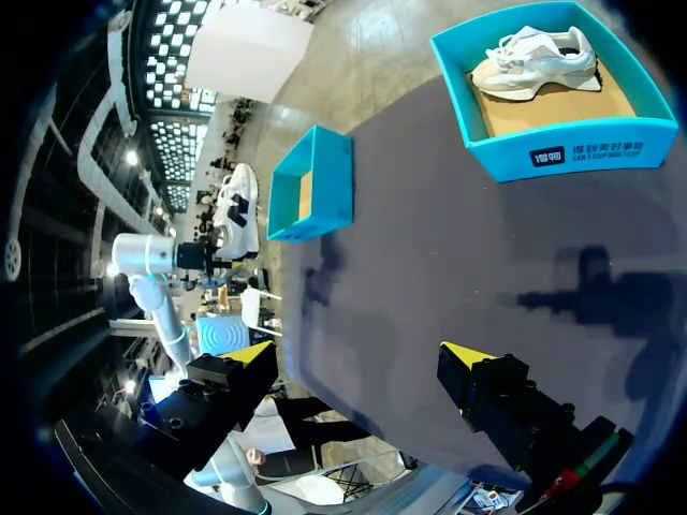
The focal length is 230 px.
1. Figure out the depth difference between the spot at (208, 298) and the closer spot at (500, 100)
About 4.15 meters further away.
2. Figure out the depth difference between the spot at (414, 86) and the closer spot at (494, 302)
About 1.03 meters further away.
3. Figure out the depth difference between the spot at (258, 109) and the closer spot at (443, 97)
About 5.12 meters further away.
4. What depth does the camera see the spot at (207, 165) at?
Maybe 5.66 meters.
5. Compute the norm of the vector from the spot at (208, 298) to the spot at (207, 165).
I get 4.44 meters.
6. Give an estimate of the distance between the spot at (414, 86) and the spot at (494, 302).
Estimated: 1.83 meters.
